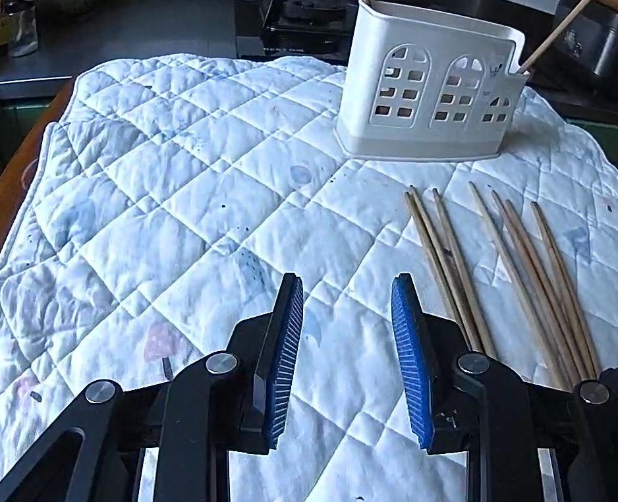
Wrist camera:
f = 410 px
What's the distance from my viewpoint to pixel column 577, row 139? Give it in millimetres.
Close to 500 mm.
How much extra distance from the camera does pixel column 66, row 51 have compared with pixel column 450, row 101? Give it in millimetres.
That's about 209 mm.
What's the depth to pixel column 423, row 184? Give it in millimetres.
373 mm.
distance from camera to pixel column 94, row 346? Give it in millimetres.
Looks like 216 mm.
